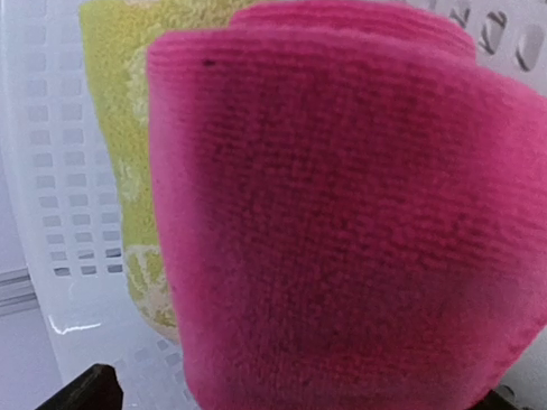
Operator: Camera distance of the rolled hot pink towel near [368, 238]? (Unit: cm)
Robot: 5.1
Operator: Camera distance of the white basket near [21, 158]? (Unit: cm)
Robot: 12.6
Operator: how much further is the point at [157, 366] than the point at [379, 223] from the cam
(Unit: cm)
Robot: 12.6
Operator: What's the range from the camera to the point at [80, 175]? (Unit: cm)
Robot: 14.0
Operator: Is the point at [37, 267] more remote from the camera than the point at [12, 65]?
Robot: Yes.
Operator: Depth reading at the point at [89, 156]? (Unit: cm)
Robot: 13.8
Operator: What's the depth to the point at [466, 244]? (Unit: cm)
Robot: 4.8
